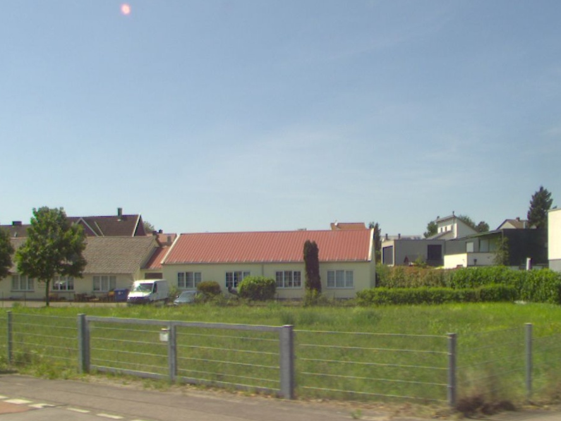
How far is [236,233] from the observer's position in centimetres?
6612

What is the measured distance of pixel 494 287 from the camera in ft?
143

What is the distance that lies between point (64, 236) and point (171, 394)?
1779 inches

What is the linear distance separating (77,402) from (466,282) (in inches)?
1910

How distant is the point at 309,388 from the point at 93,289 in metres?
57.9

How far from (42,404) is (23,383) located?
2559 mm

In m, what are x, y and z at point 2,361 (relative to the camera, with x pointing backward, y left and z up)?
(-13.32, 6.10, -3.17)

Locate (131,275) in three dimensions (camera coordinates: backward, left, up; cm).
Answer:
(-6210, 1505, -629)

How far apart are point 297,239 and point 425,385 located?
55326 mm

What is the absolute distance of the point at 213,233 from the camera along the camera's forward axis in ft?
219

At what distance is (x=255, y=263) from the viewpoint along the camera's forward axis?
5996 centimetres

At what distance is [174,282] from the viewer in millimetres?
61694

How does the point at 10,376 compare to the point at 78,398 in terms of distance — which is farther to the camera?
the point at 10,376

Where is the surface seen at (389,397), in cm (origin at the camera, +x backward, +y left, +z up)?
(-845, -153, -251)

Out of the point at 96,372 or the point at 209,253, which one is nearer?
the point at 96,372

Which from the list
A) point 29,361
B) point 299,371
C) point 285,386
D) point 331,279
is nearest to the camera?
point 285,386

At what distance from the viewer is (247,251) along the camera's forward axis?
204ft

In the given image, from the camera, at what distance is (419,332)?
2282cm

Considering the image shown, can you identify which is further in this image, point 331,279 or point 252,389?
point 331,279

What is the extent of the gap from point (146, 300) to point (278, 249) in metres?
17.1

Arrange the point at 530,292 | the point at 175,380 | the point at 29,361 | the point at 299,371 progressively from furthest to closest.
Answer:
1. the point at 530,292
2. the point at 29,361
3. the point at 299,371
4. the point at 175,380

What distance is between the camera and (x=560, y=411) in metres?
9.15

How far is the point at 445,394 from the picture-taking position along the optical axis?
7.97 metres
